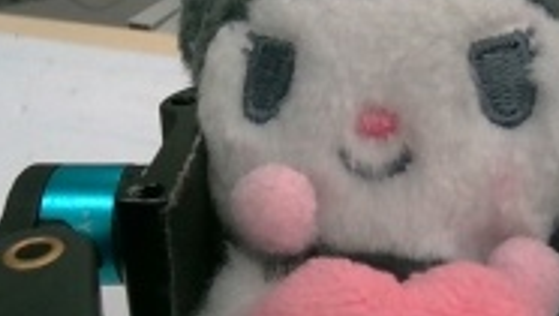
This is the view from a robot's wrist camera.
between the spot at pixel (121,19) and the spot at pixel (73,109) which is further from camera
A. the spot at pixel (121,19)
B. the spot at pixel (73,109)
A. the spot at pixel (121,19)

Which has the lower depth value, the spot at pixel (82,43) or the spot at pixel (49,151)?
A. the spot at pixel (82,43)
B. the spot at pixel (49,151)
B. the spot at pixel (49,151)

What's the depth of the spot at pixel (43,28) in this frame?
A. 56 centimeters
B. 27 centimeters
A. 56 centimeters

What's the camera depth reading for the spot at pixel (142,61)?
A. 47 centimeters
B. 26 centimeters
C. 84 centimeters
D. 14 centimeters
A. 47 centimeters

Between the spot at pixel (82,43) and the spot at pixel (49,151), how far is it?
A. 9 centimeters
B. 15 centimeters
B. 15 centimeters

distance from the spot at pixel (73,109) to the spot at pixel (43,28)?
A. 8 centimeters
B. 12 centimeters
C. 26 centimeters
D. 17 centimeters
D. 17 centimeters

